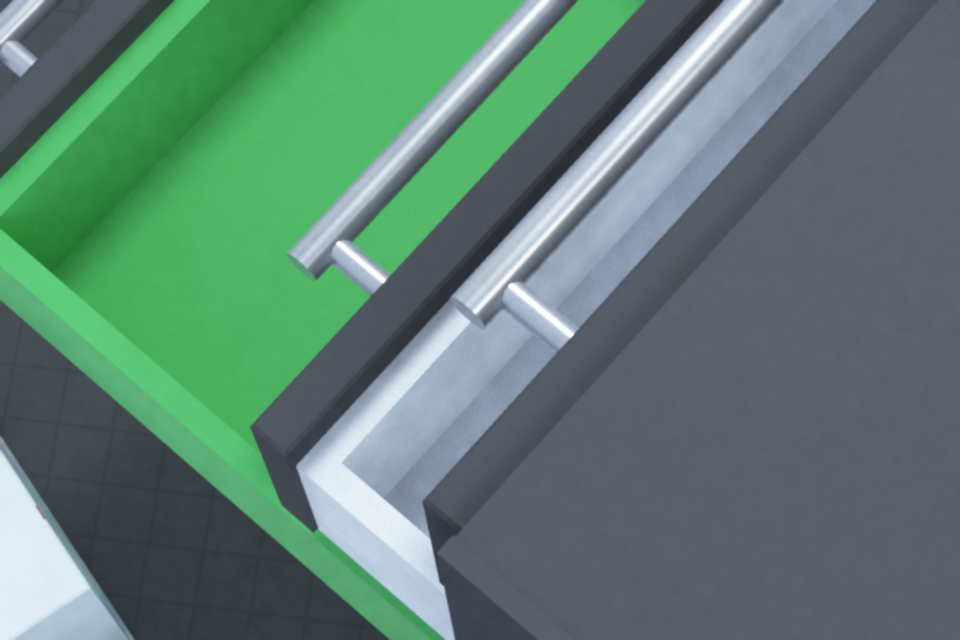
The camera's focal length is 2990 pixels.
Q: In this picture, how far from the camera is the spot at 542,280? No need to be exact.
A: 79 centimeters.
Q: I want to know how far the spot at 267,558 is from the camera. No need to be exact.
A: 110 centimeters.
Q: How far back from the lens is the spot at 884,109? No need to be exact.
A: 65 centimeters.
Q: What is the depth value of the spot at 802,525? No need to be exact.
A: 63 centimeters.
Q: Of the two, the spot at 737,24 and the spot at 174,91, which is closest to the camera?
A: The spot at 737,24.
